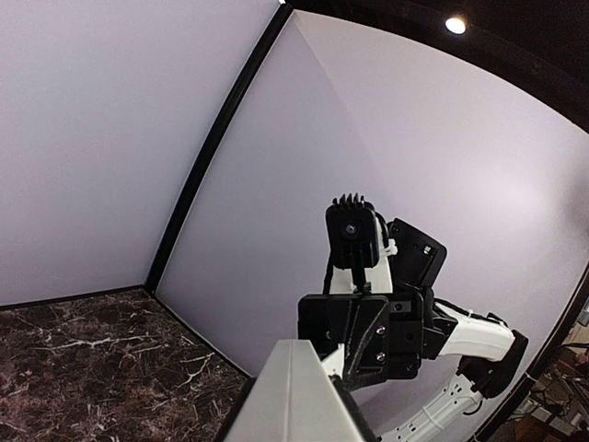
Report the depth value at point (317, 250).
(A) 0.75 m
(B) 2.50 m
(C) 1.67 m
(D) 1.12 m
(A)
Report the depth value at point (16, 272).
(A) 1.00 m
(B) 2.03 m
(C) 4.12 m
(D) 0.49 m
(D)
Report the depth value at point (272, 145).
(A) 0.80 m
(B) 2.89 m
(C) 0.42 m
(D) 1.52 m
(A)
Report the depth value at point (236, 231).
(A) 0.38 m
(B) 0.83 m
(B)
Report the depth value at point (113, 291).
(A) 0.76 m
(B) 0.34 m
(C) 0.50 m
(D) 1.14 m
(A)
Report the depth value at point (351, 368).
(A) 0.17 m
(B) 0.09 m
(A)
